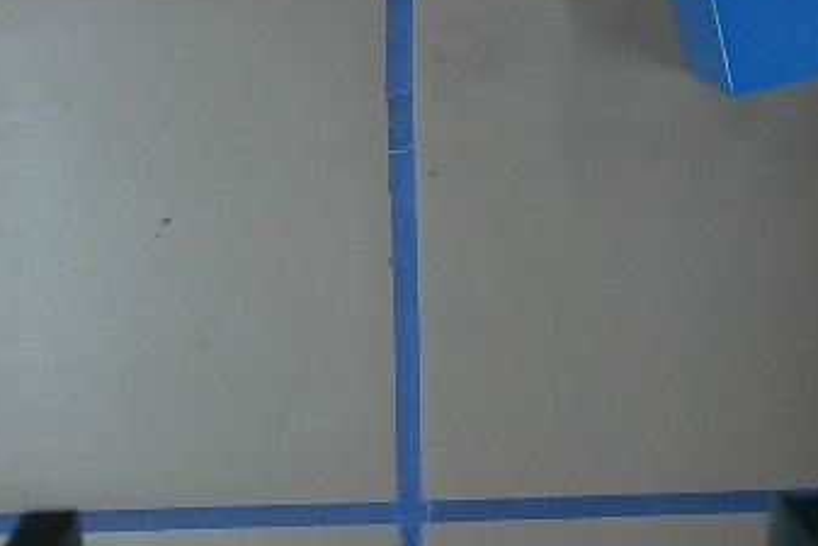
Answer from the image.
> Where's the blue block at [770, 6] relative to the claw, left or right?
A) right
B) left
A
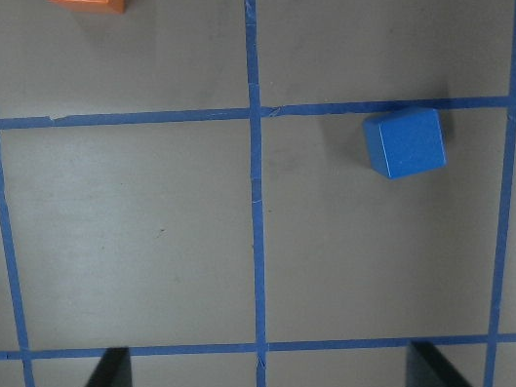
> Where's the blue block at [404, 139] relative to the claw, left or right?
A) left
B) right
B
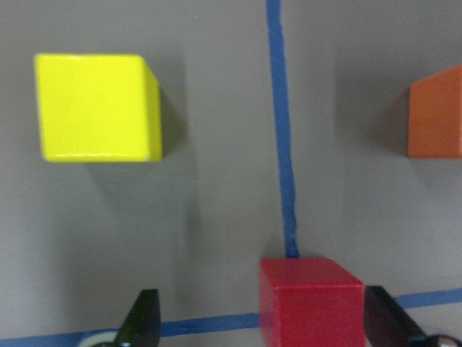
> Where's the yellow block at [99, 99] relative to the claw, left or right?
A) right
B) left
B
